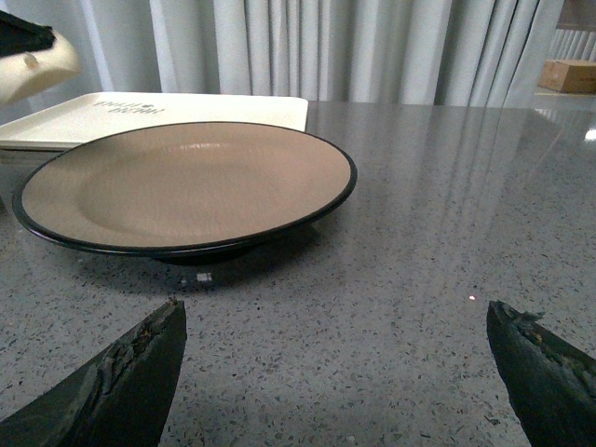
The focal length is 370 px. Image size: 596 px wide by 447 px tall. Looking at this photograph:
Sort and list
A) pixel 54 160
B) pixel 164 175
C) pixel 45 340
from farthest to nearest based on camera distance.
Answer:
pixel 164 175, pixel 54 160, pixel 45 340

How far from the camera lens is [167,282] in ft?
0.744

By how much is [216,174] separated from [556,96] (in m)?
0.752

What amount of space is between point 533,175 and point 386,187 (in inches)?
6.77

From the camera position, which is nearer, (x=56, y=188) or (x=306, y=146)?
(x=56, y=188)

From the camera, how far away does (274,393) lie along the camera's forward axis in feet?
0.534

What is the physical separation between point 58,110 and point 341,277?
22.16 inches

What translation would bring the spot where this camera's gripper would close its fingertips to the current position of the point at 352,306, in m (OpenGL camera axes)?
(0.023, -0.022, -0.111)

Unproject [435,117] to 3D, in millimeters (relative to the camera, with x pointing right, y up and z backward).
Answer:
(224, 181, -605)

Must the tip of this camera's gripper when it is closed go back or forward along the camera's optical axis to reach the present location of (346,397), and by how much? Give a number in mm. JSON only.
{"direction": "forward", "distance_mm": 61}

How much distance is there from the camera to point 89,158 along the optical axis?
0.283 m

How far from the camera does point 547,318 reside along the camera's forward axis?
0.680 ft

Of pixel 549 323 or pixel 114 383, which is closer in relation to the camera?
pixel 114 383

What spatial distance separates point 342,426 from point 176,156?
264 millimetres

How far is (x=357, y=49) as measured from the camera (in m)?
0.663

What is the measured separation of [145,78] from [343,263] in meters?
0.654

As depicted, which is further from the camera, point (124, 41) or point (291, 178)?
point (124, 41)

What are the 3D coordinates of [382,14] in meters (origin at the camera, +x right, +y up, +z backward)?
(0.141, 0.359, -0.617)

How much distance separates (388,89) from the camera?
0.708m

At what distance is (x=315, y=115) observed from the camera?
594 mm

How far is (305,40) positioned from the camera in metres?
0.641

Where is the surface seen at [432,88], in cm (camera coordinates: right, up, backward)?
(24.7, 25.9, -68.0)

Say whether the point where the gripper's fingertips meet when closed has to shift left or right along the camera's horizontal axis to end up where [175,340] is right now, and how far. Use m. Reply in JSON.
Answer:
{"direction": "left", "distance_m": 0.040}

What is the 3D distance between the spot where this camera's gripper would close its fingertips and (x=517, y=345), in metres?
0.046

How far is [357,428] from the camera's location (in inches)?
5.90

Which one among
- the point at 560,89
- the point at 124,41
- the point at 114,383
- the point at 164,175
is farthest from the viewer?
the point at 560,89

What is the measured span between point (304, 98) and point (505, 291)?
0.568 metres
